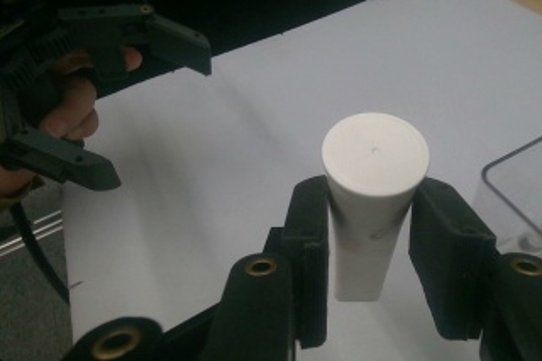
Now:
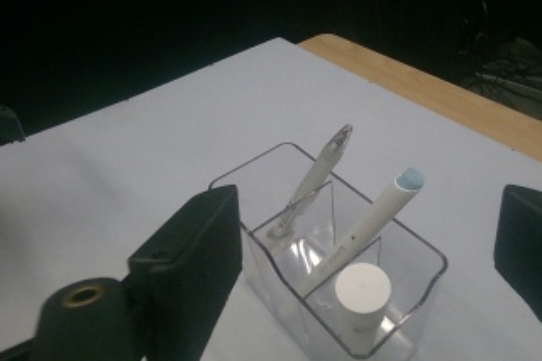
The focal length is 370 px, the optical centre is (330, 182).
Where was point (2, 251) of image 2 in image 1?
[169, 191]
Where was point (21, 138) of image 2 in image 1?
[208, 70]
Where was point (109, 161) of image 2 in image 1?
[268, 103]
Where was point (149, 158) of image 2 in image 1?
[313, 105]
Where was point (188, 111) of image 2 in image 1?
[351, 52]
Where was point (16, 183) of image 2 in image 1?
[176, 116]
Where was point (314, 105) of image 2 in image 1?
[507, 60]
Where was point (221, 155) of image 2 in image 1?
[395, 111]
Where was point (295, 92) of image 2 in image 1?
[480, 41]
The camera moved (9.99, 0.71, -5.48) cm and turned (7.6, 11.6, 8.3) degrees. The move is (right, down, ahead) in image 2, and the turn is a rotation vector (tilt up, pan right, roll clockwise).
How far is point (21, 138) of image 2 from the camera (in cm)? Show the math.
Match in image 1: (208, 70)
Lens distortion: small
Without the rotation = (208, 70) rotated by (-7.6, -11.6, -8.3) degrees = (110, 139)
Shift in x = 110 - 21 = 89 px
Pixels from centre = 110 - 330 = -220 px
Depth = (focal length * move right - pixels from centre * move ahead) / shift = (370 * 9.99 - (-220) * (-5.48)) / 89 = (3696.3 - 1205.6) / 89 = 2490.7 / 89 = 28.0 cm
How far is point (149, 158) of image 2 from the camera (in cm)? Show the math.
Match in image 1: (313, 105)
Lens distortion: small
Without the rotation = (313, 105) rotated by (-7.6, -11.6, -8.3) degrees = (230, 162)
Shift in x = 230 - 149 = 81 px
Pixels from centre = 230 - 330 = -100 px
Depth = (focal length * move right - pixels from centre * move ahead) / shift = (370 * 9.99 - (-100) * (-5.48)) / 81 = (3696.3 - 548) / 81 = 3148.3 / 81 = 38.9 cm
